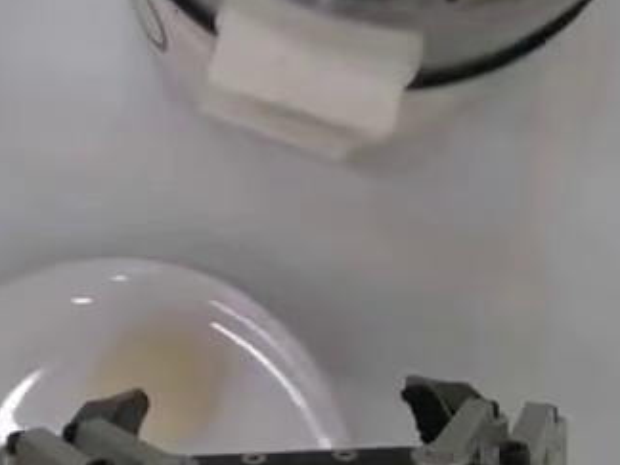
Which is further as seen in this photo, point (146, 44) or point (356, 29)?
point (146, 44)

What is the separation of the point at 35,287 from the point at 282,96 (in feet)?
0.755

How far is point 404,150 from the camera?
48.1 cm

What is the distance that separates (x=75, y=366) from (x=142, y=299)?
0.063 meters

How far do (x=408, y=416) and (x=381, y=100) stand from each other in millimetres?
261

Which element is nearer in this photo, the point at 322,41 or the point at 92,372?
the point at 322,41

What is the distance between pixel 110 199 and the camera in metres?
0.429

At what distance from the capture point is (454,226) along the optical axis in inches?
18.83

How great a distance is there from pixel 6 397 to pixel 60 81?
0.220 metres

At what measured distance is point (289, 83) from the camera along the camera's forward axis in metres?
0.264

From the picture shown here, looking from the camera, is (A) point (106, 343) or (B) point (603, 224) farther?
(B) point (603, 224)

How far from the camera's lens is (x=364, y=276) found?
1.505ft

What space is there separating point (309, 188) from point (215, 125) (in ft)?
0.268

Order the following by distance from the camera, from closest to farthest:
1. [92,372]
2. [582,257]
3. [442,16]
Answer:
1. [442,16]
2. [92,372]
3. [582,257]

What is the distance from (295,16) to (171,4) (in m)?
0.095

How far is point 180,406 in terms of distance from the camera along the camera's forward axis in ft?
1.346

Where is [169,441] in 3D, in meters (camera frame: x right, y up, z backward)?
(-0.094, -0.138, -0.407)

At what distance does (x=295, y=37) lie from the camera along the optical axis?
264 millimetres

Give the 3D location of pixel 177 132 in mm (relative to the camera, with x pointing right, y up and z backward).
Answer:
(-96, 71, -447)

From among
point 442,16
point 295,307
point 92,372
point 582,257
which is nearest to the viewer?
point 442,16

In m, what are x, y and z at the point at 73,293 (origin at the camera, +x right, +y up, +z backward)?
(-0.156, -0.040, -0.400)

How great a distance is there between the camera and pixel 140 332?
410 millimetres

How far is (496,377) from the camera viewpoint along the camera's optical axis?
1.525 ft
